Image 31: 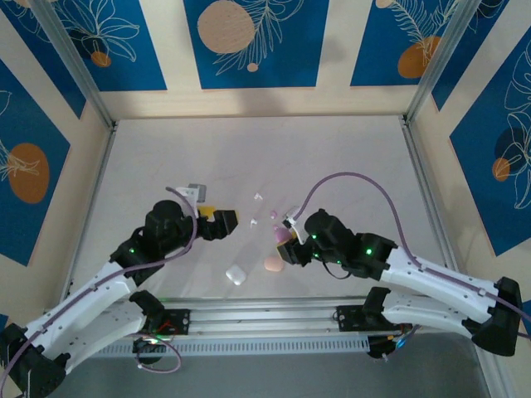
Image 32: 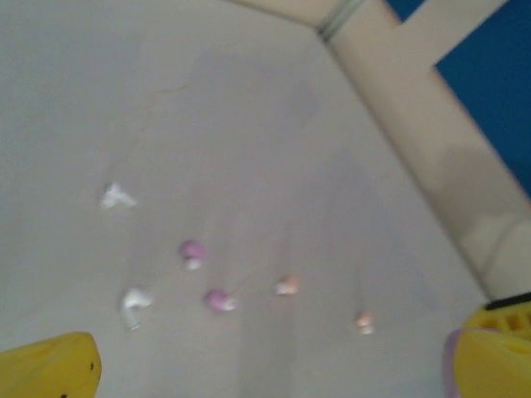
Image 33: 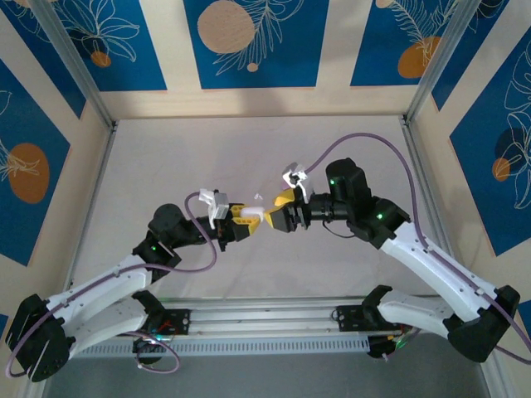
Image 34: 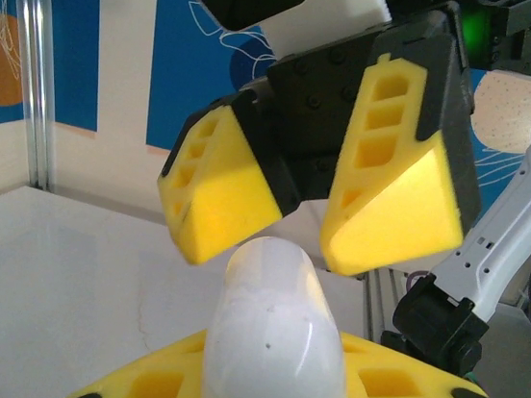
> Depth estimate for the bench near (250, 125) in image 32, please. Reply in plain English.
Around 52 cm.
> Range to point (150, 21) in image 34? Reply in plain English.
Its depth is about 70 cm.
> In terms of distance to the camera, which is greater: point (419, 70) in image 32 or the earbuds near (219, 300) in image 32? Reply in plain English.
The more distant is point (419, 70) in image 32.
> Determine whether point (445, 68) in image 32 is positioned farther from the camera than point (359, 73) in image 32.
no
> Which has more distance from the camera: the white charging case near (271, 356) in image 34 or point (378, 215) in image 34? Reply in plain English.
Point (378, 215) in image 34.
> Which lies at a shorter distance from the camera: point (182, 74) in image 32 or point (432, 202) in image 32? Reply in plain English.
Point (182, 74) in image 32, I think.
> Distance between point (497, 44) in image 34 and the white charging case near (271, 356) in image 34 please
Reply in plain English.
About 23 cm.
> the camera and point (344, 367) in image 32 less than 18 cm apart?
no
